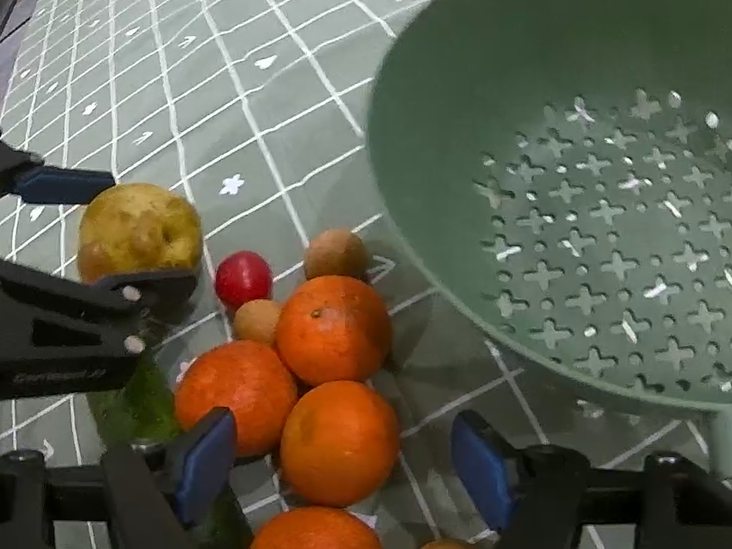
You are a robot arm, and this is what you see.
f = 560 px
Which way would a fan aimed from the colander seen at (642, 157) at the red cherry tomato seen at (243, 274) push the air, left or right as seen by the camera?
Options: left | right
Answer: left
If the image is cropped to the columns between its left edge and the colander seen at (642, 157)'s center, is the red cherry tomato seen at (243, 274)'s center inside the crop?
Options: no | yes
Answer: yes
